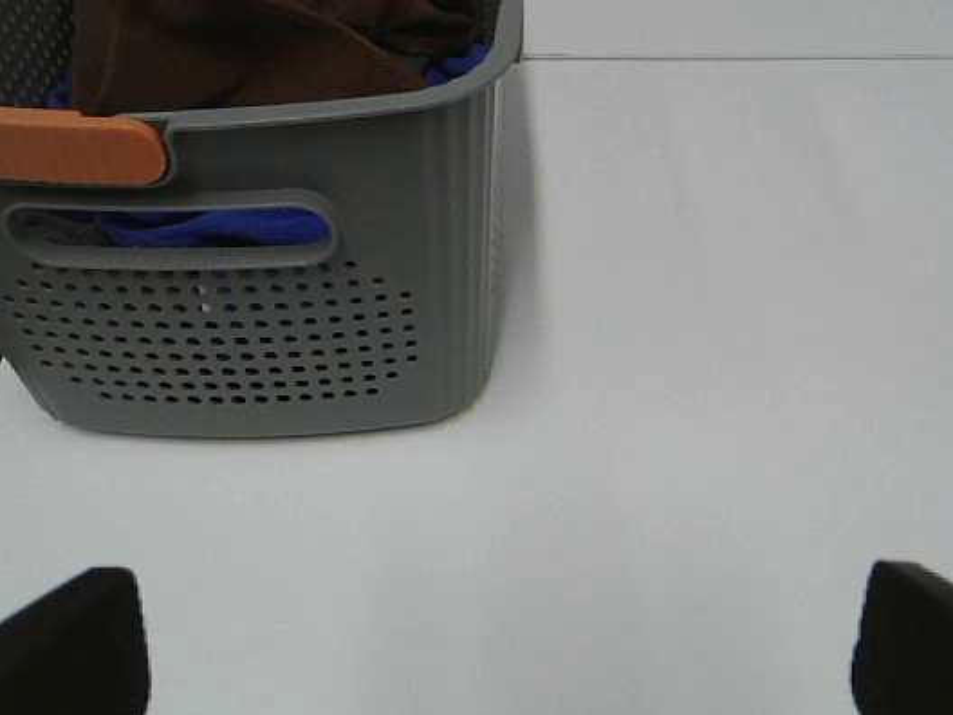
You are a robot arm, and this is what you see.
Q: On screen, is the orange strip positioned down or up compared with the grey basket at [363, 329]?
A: up
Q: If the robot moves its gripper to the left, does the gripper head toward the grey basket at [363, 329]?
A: yes
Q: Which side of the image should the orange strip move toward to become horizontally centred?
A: right
